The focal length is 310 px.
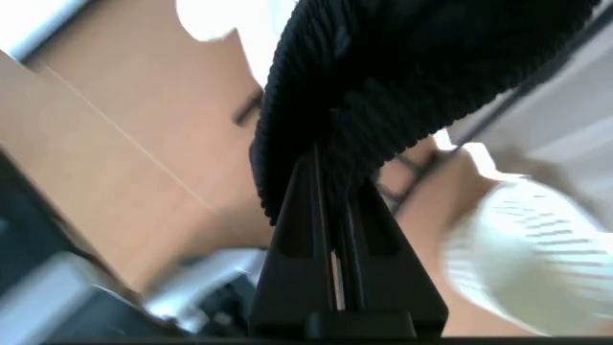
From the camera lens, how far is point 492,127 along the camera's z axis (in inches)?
45.25

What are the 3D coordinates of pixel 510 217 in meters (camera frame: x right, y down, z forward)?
(0.737, 0.160, 1.116)

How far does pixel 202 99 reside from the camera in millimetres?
1393

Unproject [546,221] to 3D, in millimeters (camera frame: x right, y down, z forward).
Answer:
(784, 161, 1012)

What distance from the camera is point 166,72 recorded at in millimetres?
1437

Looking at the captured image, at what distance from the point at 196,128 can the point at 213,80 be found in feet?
0.803

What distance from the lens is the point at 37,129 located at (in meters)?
1.339

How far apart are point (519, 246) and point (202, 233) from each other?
1.196 meters

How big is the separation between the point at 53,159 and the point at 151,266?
0.645 m

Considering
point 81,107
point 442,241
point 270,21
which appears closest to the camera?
point 270,21

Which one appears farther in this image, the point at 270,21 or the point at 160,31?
the point at 160,31

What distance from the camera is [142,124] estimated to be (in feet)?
4.454

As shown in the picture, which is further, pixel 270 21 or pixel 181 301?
pixel 181 301

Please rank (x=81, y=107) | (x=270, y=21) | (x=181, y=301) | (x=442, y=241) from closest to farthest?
(x=270, y=21) → (x=181, y=301) → (x=442, y=241) → (x=81, y=107)

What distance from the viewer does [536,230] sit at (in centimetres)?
107.4

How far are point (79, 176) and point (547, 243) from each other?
5.850ft

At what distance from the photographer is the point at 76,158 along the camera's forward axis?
1300 millimetres

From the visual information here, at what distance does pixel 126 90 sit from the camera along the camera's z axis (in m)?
1.410

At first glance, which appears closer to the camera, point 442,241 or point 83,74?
point 442,241

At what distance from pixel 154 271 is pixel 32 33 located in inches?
47.25

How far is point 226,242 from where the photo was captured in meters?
1.199

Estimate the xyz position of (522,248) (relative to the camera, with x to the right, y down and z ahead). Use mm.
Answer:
(804, 282, 1152)

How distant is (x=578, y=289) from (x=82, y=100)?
2.006 meters
